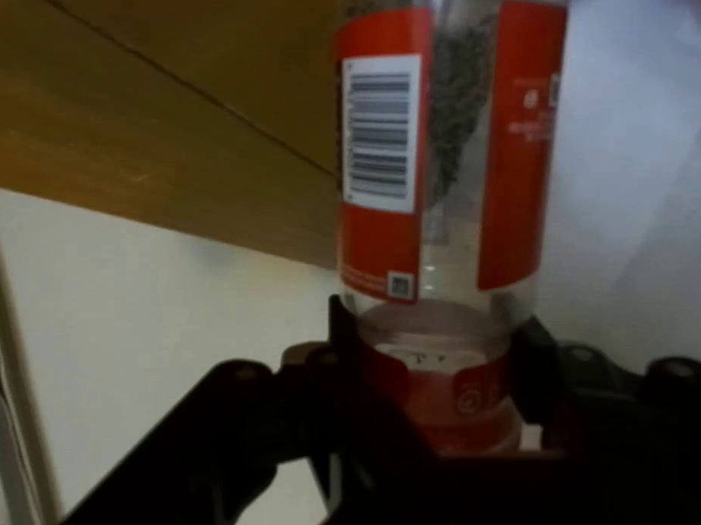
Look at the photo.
The estimate for the length of the barcode located at x=380, y=78 is 33 millimeters.
Between the bottle located at x=451, y=40 and the barcode located at x=380, y=78, the distance is 16 millimeters.
Measured from the camera, the barcode located at x=380, y=78 is 119 millimeters away.
